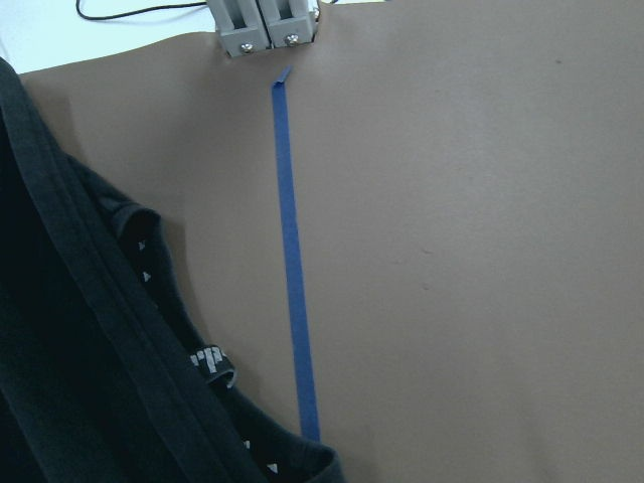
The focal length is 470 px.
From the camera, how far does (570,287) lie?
0.251m

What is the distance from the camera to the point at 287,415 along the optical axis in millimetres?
248

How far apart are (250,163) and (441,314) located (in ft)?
0.505

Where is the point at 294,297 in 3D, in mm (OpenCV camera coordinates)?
(-17, 33, 271)

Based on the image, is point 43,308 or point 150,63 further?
point 150,63

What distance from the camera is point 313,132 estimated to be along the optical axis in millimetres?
308

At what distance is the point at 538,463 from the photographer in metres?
0.223

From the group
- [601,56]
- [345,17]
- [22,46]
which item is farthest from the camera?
[22,46]

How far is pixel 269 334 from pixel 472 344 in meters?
0.111

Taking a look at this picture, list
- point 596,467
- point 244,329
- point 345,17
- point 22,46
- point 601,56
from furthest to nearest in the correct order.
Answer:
1. point 22,46
2. point 345,17
3. point 601,56
4. point 244,329
5. point 596,467

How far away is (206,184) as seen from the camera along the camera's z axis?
306 millimetres

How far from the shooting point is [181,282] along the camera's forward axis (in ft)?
0.934

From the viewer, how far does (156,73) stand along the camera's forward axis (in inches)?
13.52

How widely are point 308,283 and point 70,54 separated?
0.430 meters

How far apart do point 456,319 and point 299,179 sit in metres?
0.128

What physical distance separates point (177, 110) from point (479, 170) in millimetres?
210

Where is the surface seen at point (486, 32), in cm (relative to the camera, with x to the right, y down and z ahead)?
(11.1, -14.2, 31.7)

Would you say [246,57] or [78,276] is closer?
[78,276]

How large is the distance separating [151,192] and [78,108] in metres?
0.100

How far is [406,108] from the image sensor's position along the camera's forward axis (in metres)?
0.305

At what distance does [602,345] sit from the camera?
238 mm

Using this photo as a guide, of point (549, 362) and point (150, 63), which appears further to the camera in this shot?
point (150, 63)

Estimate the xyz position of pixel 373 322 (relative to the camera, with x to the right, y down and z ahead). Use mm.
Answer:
(28, 46, 259)
